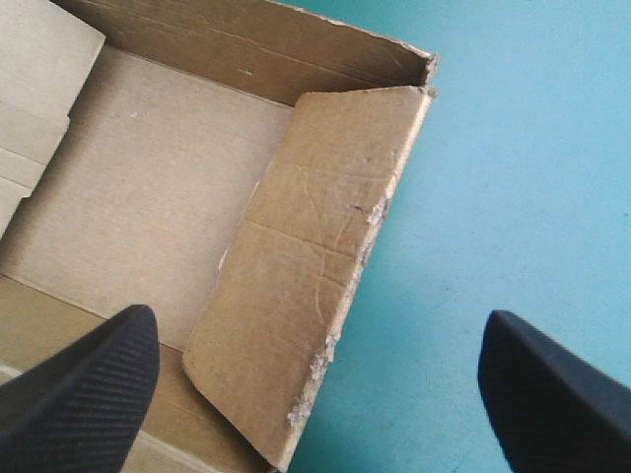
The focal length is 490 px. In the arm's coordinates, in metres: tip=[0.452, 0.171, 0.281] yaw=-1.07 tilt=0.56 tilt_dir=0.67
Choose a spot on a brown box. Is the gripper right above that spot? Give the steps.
Brown box: pixel (215, 187)
Going straight down, the gripper lands at: (345, 320)
Gap right in the image ≈ -0.087 m
Gap up in the image ≈ 0.085 m
Image right, in the arm's axes = (cos(yaw), sin(yaw)) = (cos(-1.07), sin(-1.07)) = (0.480, -0.877)
Image up, in the arm's axes = (-sin(yaw), cos(yaw)) = (0.877, 0.480)
Move = gap right × image right + gap up × image up = -0.087 × (0.480, -0.877) + 0.085 × (0.877, 0.480) = (0.033, 0.117) m
New position = tip + move = (0.452, 0.171) + (0.033, 0.117) = (0.485, 0.288) m
Distance to move = √(0.033² + 0.117²) = 0.122 m
Lined up (within 0.02 m)? 0.122 ≥ 0.02, so no
